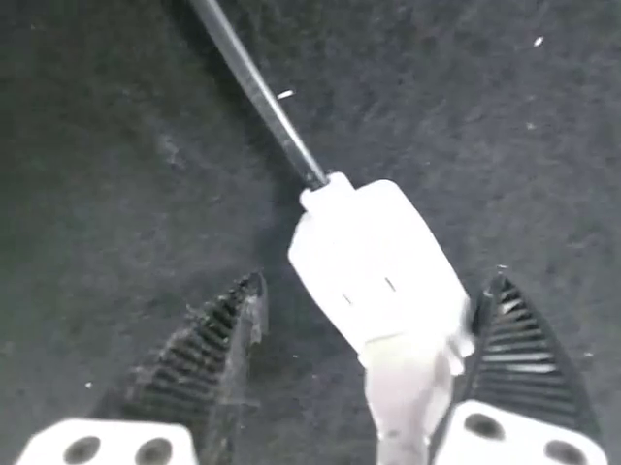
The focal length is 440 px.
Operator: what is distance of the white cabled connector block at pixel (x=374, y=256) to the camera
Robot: The white cabled connector block at pixel (x=374, y=256) sits about 0.109 m away.
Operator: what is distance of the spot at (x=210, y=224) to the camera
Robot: The spot at (x=210, y=224) sits about 0.117 m away.
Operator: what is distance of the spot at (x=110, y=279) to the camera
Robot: The spot at (x=110, y=279) sits about 0.122 m away.
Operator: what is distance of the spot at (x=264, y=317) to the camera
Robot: The spot at (x=264, y=317) sits about 0.127 m away.
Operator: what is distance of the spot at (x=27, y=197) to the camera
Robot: The spot at (x=27, y=197) sits about 0.110 m away.
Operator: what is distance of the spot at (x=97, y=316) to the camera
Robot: The spot at (x=97, y=316) sits about 0.127 m away.
